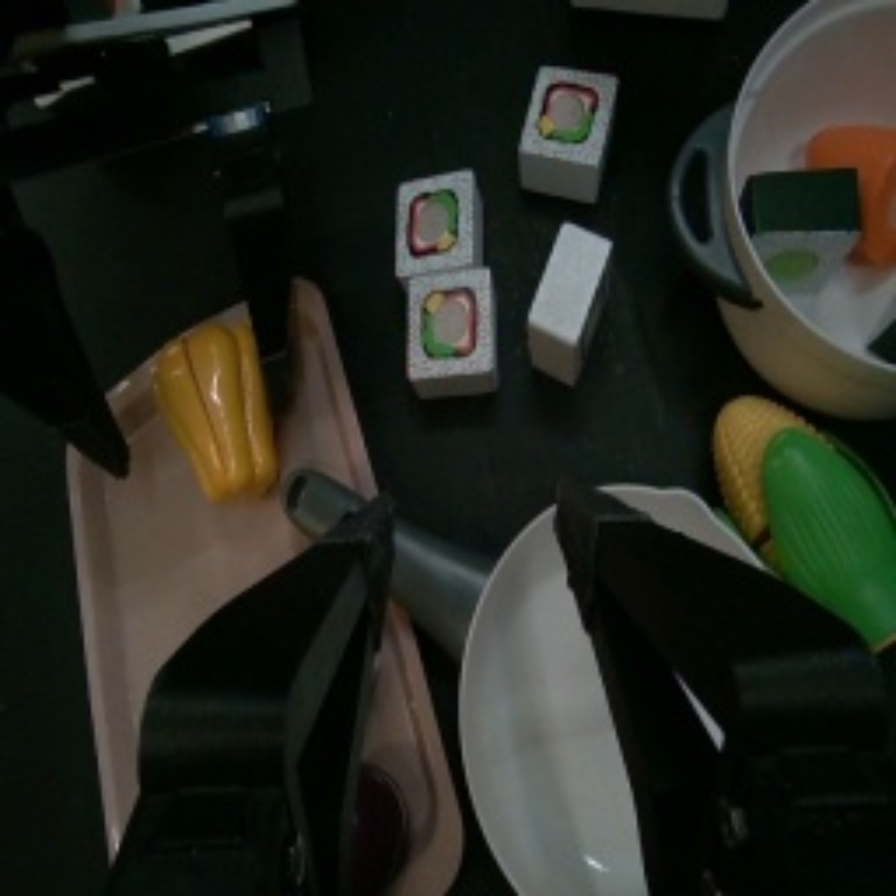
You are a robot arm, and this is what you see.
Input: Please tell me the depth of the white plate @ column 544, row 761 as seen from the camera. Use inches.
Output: 8
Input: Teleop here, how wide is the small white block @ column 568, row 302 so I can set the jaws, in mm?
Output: 24
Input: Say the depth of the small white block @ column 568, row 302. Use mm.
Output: 215
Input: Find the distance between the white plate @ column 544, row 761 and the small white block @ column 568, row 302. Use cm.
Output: 13
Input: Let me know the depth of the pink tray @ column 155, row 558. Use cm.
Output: 27
